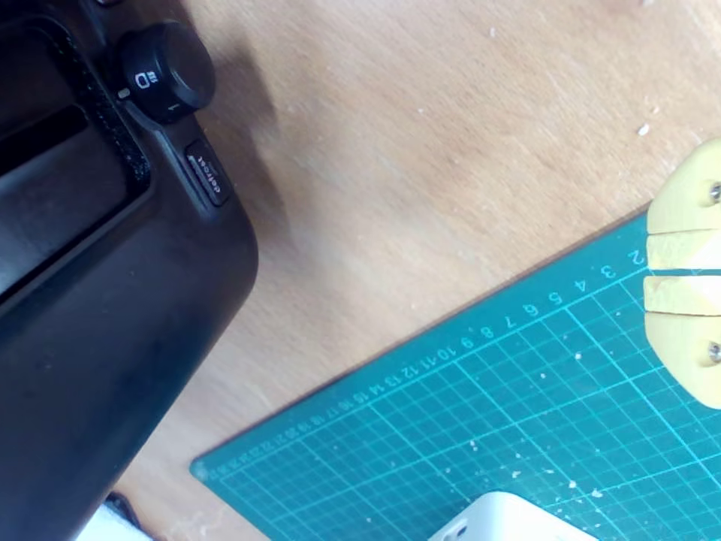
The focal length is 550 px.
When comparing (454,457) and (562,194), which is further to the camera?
(454,457)

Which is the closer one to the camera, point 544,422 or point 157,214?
point 157,214

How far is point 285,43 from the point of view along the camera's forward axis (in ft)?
0.994

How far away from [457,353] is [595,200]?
0.437 feet

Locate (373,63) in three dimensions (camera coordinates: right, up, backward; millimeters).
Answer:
(7, 109, -299)

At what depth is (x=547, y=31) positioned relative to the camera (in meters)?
0.275

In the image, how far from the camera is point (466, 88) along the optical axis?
0.968 feet

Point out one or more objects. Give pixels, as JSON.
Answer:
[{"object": "off-white block", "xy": [505, 523]}]

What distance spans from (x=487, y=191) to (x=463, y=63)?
7.1 centimetres

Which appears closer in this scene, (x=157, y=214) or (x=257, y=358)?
(x=157, y=214)

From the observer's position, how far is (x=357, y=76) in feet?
0.997

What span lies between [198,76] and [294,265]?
146 mm

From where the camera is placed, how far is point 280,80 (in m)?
0.313

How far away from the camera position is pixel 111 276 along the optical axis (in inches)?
8.63

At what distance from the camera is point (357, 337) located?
0.394 meters

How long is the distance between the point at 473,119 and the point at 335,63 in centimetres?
8.0

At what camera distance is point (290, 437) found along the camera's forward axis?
46.1 centimetres

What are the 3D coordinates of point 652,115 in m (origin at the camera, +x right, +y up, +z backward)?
(0.144, 0.077, -0.285)
